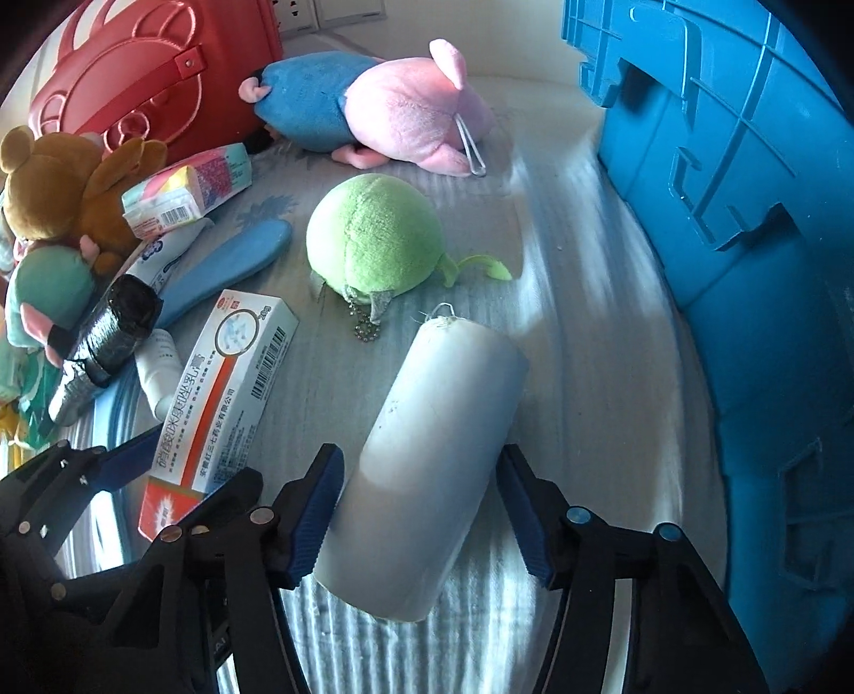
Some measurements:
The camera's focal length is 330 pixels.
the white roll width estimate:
41 millimeters
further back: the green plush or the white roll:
the green plush
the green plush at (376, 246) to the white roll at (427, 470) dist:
88 millimeters
